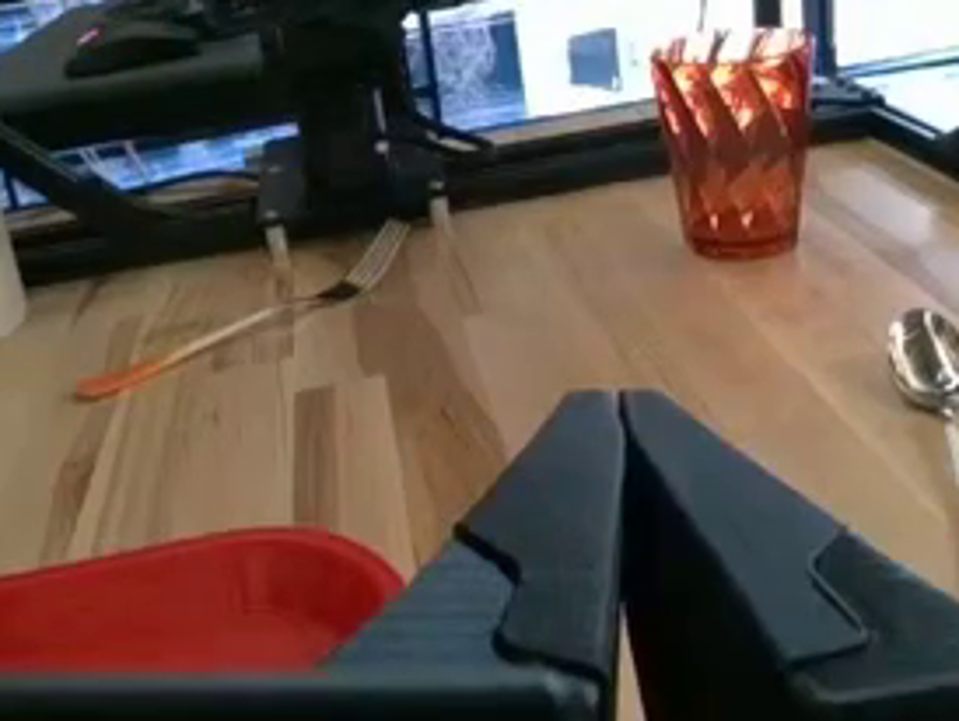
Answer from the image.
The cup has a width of 0.07 meters.
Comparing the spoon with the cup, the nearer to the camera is the spoon.
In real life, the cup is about 0.13 meters long.
